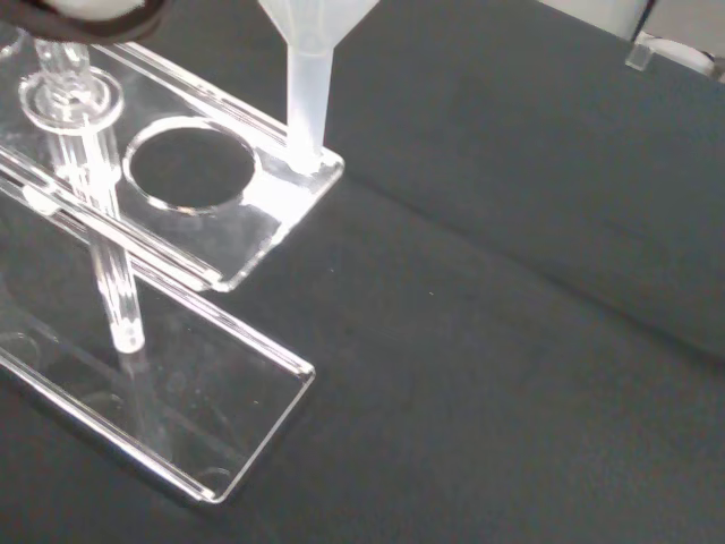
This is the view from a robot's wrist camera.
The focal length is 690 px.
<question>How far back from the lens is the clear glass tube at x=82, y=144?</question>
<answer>Approximately 252 mm</answer>
